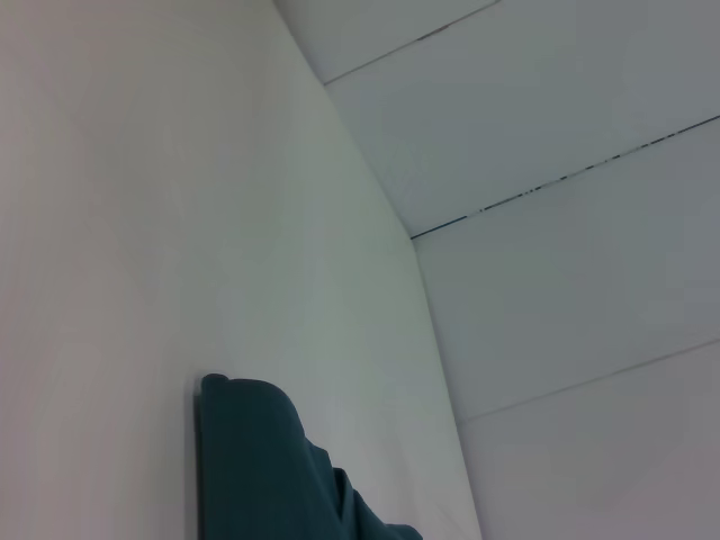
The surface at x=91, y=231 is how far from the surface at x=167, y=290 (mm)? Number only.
59
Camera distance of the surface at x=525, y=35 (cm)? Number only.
97.0
